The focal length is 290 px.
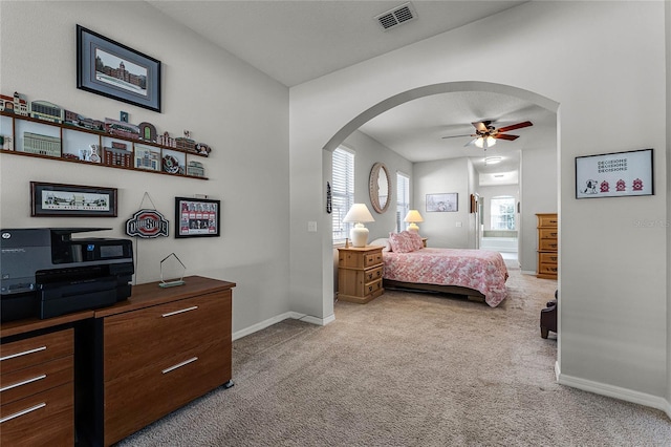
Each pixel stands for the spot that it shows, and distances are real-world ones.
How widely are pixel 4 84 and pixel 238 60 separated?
1.82 meters

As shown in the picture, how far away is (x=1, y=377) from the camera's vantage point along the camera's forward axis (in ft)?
3.79

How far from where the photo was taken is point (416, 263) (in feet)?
15.3

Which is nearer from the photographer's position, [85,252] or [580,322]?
[85,252]

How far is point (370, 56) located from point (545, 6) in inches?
56.4

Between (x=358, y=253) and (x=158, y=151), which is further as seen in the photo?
(x=358, y=253)

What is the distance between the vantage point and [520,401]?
1894 mm

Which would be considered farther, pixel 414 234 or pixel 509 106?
pixel 414 234

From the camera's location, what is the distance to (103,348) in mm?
1441

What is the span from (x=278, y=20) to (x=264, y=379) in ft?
9.39

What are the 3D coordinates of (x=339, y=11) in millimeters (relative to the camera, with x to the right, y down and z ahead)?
(29, -1688, 2314)

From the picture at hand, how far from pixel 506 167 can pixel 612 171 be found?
24.9ft

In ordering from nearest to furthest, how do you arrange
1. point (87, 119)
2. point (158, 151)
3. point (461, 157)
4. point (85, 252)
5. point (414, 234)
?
point (85, 252), point (87, 119), point (158, 151), point (414, 234), point (461, 157)

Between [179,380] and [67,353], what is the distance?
0.62 metres

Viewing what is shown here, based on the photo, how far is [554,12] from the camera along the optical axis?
6.93ft

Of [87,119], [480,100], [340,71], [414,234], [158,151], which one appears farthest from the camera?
[414,234]

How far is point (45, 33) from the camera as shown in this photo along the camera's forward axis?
5.75 ft

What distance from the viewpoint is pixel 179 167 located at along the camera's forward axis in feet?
8.02

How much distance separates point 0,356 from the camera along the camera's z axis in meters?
1.16

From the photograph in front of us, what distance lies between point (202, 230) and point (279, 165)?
123cm

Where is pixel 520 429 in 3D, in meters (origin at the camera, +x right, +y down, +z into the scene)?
(1.04, 1.16, 1.64)

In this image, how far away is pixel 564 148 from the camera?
2.08 m

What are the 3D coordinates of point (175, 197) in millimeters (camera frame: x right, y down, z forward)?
(-1327, -213, 2416)
